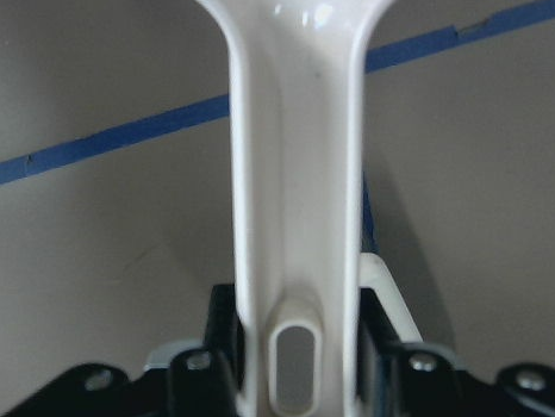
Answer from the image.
Query: Tell me the distance from the viewpoint to the surface at [163, 403]. I need it in cm. Roughly is fine. Tell me briefly.
Result: I'd say 10 centimeters.
Query: Taking the surface at [238, 126] as the closer one, how much farther is the surface at [418, 39]? I need it in cm. Roughly is fine. Tell me briefly.
Result: Around 10 centimeters deeper.
Query: From where this photo was taken, how far away is the surface at [31, 12]? I need it in cm. Roughly is fine. Tell me briefly.
Result: 20 centimeters or so.
Query: How far is the surface at [31, 12] away from the surface at [81, 99]? I need it in cm. Roughly is fine. Tell me briefly.
Result: Around 4 centimeters.
Query: Tell me the distance from the viewpoint to the surface at [81, 99]. I need it in cm. Roughly is fine. Tell me briefly.
Result: That's 22 centimeters.
Query: i need the depth for the surface at [460, 8]
I need it in cm. Roughly is fine. Tell me briefly.
Result: It's 23 centimeters away.
